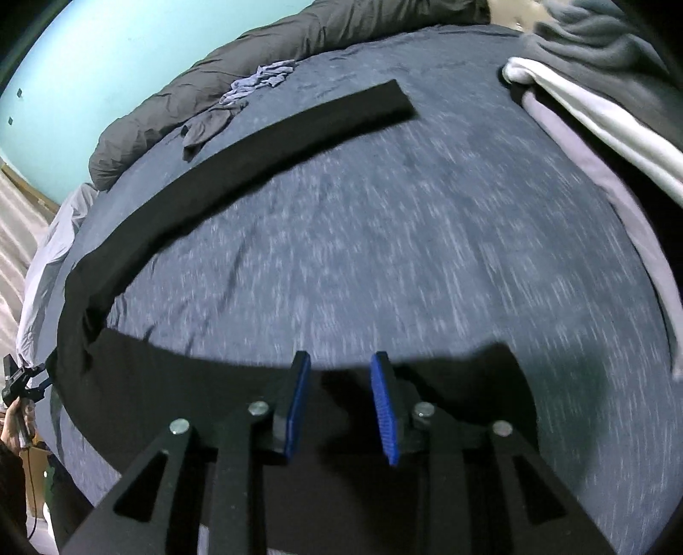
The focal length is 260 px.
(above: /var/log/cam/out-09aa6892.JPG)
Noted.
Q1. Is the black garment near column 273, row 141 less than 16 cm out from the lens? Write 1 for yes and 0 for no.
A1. 0

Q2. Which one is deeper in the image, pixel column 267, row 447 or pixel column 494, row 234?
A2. pixel column 494, row 234

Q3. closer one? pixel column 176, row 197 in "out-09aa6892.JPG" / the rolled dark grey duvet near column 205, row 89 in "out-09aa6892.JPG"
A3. pixel column 176, row 197 in "out-09aa6892.JPG"

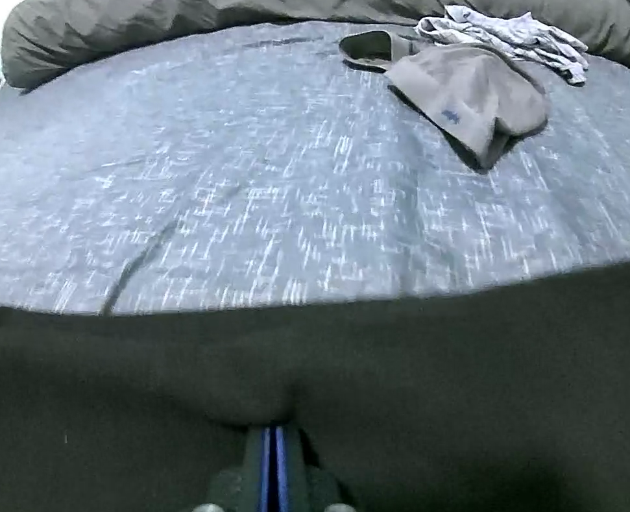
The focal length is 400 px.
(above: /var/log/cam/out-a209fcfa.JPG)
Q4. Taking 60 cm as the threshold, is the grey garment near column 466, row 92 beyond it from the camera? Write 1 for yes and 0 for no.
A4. 0

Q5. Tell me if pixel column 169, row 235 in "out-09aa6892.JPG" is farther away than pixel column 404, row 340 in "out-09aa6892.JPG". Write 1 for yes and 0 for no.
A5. 1

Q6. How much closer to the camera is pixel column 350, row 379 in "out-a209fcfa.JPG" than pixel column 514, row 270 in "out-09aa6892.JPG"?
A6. 3.3 cm

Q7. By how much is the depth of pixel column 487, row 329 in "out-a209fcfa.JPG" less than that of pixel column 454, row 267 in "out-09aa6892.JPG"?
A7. 4.4 cm

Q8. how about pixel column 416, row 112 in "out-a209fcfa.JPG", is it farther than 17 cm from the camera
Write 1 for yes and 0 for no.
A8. 1

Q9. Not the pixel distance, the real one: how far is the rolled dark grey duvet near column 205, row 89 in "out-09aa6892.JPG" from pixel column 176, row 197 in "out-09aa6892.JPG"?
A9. 64.6 cm

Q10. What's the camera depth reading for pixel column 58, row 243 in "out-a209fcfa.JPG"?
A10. 23.6 cm

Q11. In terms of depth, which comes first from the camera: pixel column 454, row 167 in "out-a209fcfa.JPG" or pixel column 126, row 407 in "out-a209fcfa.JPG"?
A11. pixel column 126, row 407 in "out-a209fcfa.JPG"

